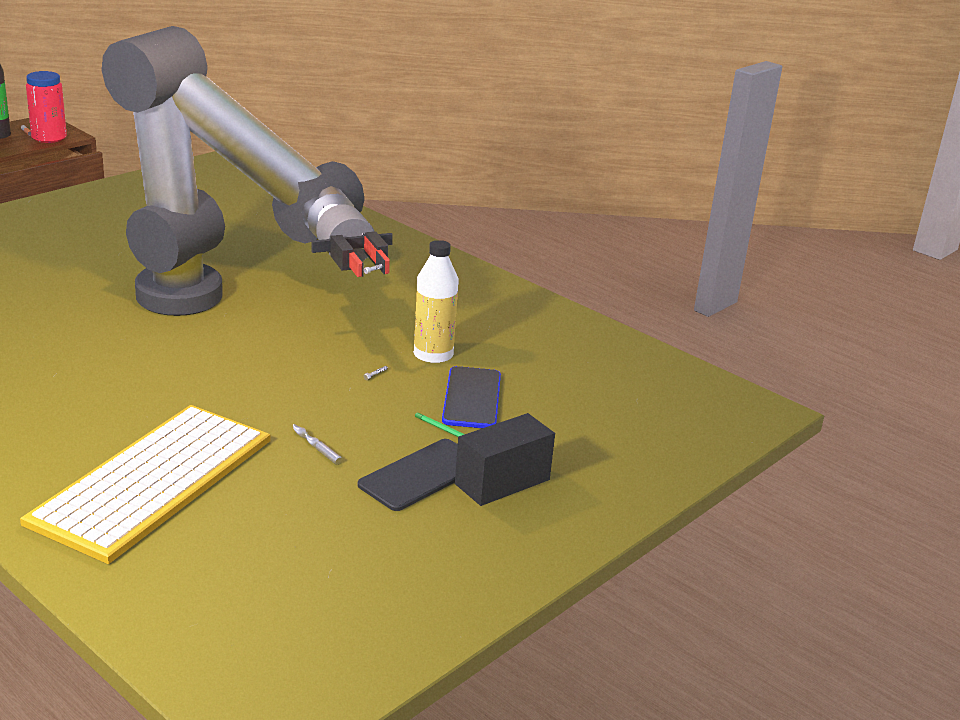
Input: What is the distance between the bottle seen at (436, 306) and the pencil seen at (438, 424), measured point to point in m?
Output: 0.20 m.
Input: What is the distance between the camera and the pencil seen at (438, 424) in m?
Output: 1.67 m.
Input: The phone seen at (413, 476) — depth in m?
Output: 1.55 m.
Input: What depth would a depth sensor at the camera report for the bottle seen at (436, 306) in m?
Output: 1.78 m.
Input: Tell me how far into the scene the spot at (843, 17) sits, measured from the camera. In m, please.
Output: 4.34 m.
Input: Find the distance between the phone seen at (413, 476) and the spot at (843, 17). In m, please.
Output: 3.38 m.
